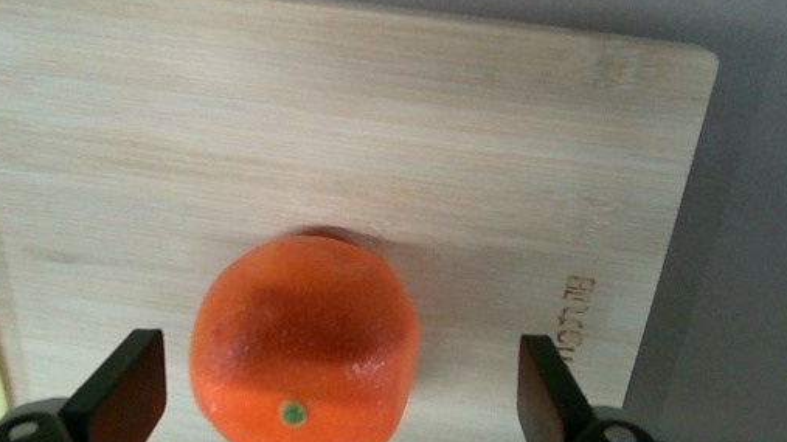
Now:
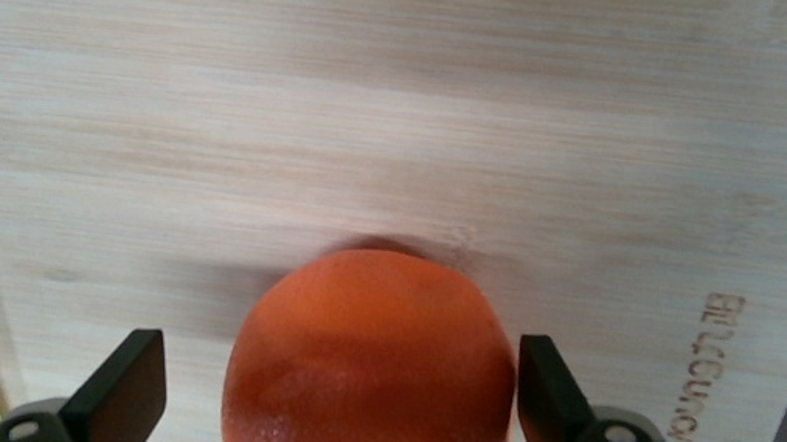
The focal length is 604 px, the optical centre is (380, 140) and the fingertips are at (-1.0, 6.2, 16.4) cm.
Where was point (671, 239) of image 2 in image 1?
[537, 232]
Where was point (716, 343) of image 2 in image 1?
[576, 316]
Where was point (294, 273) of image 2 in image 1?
[246, 253]
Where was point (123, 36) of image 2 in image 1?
[121, 68]
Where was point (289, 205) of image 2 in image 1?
[246, 202]
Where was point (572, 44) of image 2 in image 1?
[456, 83]
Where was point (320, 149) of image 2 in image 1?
[270, 158]
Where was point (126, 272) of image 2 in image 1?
[114, 255]
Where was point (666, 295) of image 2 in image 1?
[536, 277]
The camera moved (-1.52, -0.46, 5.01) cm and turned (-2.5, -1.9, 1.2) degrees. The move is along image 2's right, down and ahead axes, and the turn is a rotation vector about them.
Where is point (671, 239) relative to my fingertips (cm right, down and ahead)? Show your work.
Match in image 1: (537, 232)
Lens distortion: small
Corrected for the turn = (537, 232) rotated by (2.5, 1.9, -1.2) degrees = (559, 202)
Parallax in x = 559 − 671 = -112 px
Pixels from centre = 559 − 380 = 179 px
Depth = (focal length × move right − pixels from centre × move ahead) ÷ parallax = (604 × (-1.52) − 179 × 5.01) ÷ (-112) = (-918.08 − 896.79) ÷ (-112) = -1814.87 ÷ (-112) = 16.2 cm
Right of the camera = (x − centre x) × depth ÷ focal length = (671 − 380) × 16.2 ÷ 604 = 7.8 cm
Down from the camera = (y − centre y) × depth ÷ focal length = (239 − 140) × 16.2 ÷ 604 = 2.7 cm
From the fingertips = (right, down, depth) − fingertips = (7.8, 2.7, 16.2) − (-1.0, 6.2, 16.4) = (8.8, -3.5, -0.2) cm
Would closing now pinch that exact spot? no
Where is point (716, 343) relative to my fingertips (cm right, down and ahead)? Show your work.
Match in image 1: (576, 316)
Lens distortion: small
Corrected for the turn = (576, 316) rotated by (2.5, 1.9, -1.2) degrees = (599, 285)
Parallax in x = 599 − 716 = -117 px
Pixels from centre = 599 − 380 = 219 px
Depth = (focal length × move right − pixels from centre × move ahead) ÷ parallax = (604 × (-1.52) − 219 × 5.01) ÷ (-117) = (-918.08 − 1097.19) ÷ (-117) = -2015.27 ÷ (-117) = 17.2 cm
Right of the camera = (x − centre x) × depth ÷ focal length = (716 − 380) × 17.2 ÷ 604 = 9.6 cm
Down from the camera = (y − centre y) × depth ÷ focal length = (343 − 140) × 17.2 ÷ 604 = 5.8 cm
From the fingertips = (right, down, depth) − fingertips = (9.6, 5.8, 17.2) − (-1.0, 6.2, 16.4) = (10.6, -0.4, 0.8) cm
Would closing now pinch that exact spot? no
